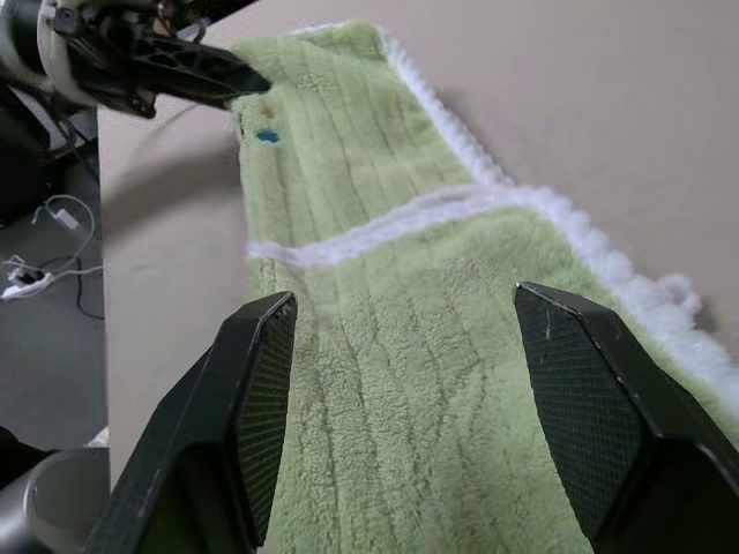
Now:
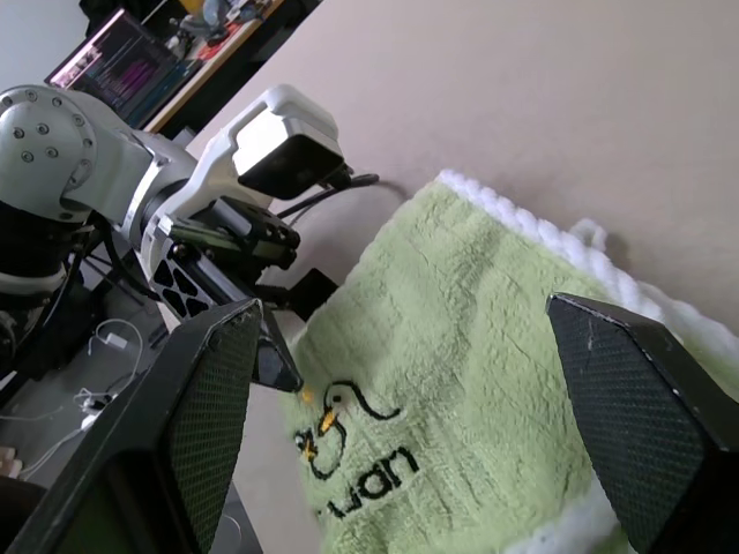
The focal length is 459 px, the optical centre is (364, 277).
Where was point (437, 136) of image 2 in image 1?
[494, 106]
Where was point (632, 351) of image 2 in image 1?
on the gripper
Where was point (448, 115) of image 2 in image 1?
[515, 86]
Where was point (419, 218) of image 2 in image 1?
moved
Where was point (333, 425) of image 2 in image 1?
moved
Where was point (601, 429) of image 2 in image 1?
on the gripper
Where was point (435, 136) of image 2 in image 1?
[492, 106]
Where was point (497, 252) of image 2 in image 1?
moved
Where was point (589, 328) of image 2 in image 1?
on the gripper
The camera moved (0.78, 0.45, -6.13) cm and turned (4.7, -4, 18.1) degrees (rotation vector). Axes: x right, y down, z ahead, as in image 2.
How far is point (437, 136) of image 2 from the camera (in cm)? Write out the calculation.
In image 1: (494, 106)
Lens distortion: small
Corrected for the turn = (494, 106) rotated by (-4.7, 4, -18.1) degrees = (471, 108)
Shift in x = 471 - 437 = 34 px
Pixels from centre = 471 - 364 = 107 px
Depth = (focal length * move right - pixels from centre * move ahead) / shift = (459 * 0.78 - 107 * (-6.13)) / 34 = (358.02 - (-655.91)) / 34 = 1013.93 / 34 = 29.8 cm
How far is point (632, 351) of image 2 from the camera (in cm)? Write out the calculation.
In image 1: it moves with the camera, so can't triangulate
Depth by eye ≈ 7.1 cm
